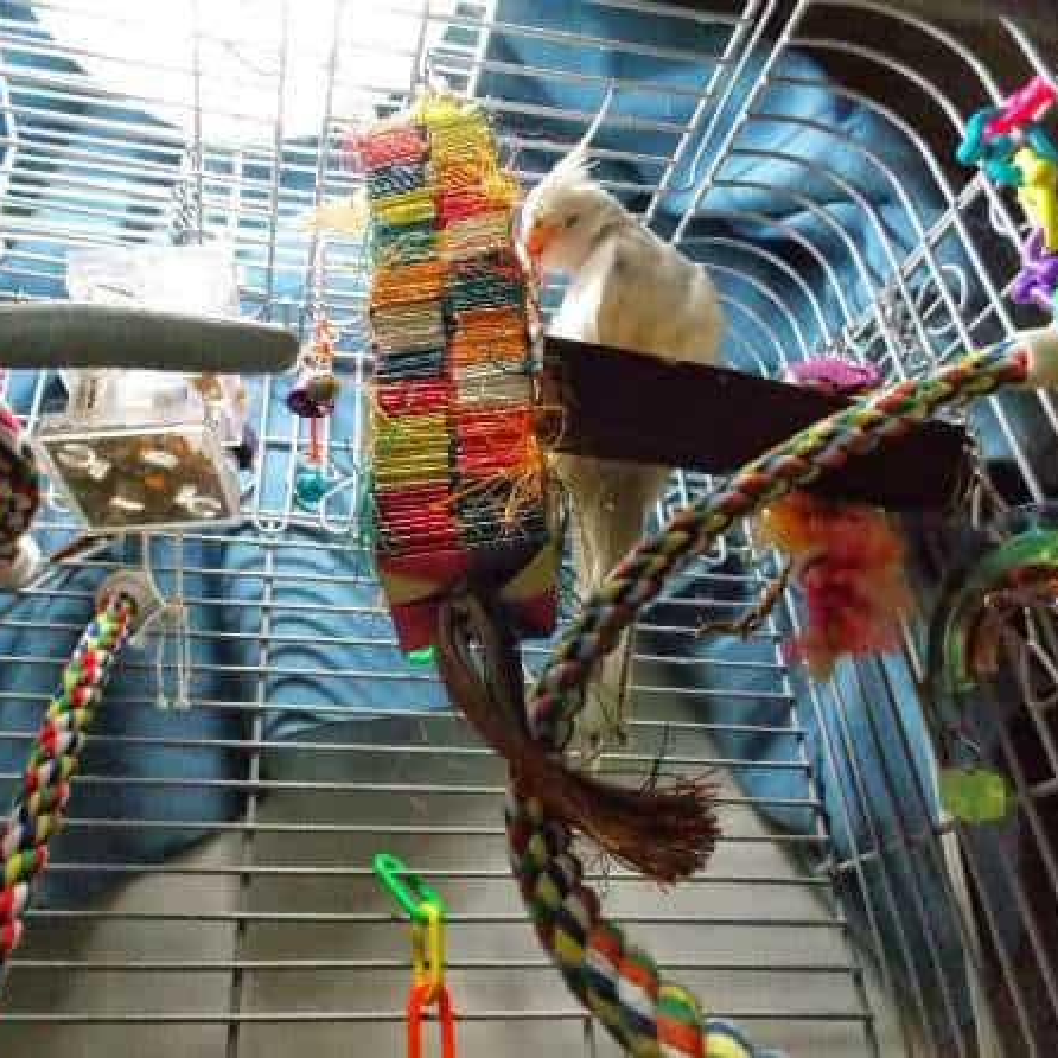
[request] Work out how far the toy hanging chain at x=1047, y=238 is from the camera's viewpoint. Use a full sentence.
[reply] As far as I can tell, the toy hanging chain at x=1047, y=238 is 0.609 m from the camera.
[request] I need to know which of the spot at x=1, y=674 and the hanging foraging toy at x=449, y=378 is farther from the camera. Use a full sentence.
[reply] Comparing the hanging foraging toy at x=449, y=378 and the spot at x=1, y=674, the more distant object is the spot at x=1, y=674.
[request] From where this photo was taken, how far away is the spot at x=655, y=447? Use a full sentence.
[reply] In this image, the depth of the spot at x=655, y=447 is roughly 0.609 m.
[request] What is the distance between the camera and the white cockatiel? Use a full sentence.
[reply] The camera is separated from the white cockatiel by 0.636 m.
